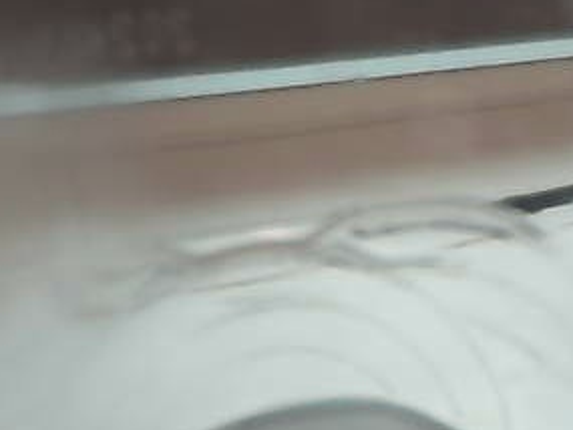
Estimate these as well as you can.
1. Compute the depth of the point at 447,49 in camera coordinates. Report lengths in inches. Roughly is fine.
19
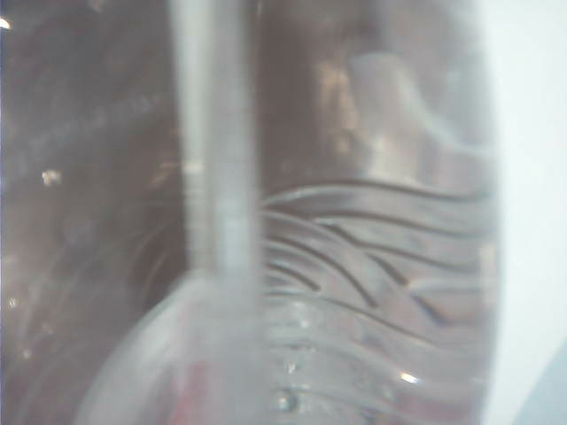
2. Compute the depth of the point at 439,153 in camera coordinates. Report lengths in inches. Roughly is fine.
9
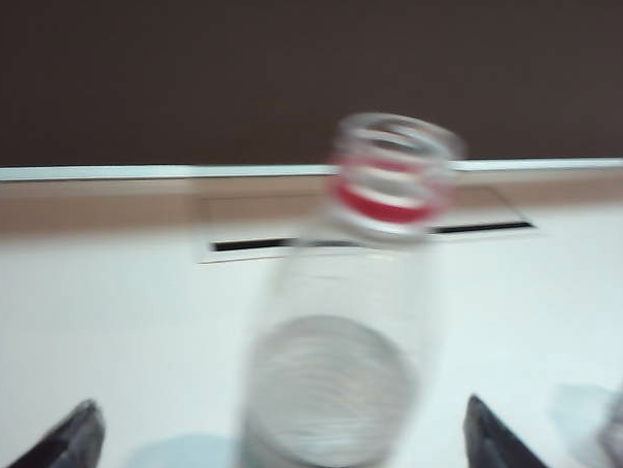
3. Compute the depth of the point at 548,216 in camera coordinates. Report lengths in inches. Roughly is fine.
23
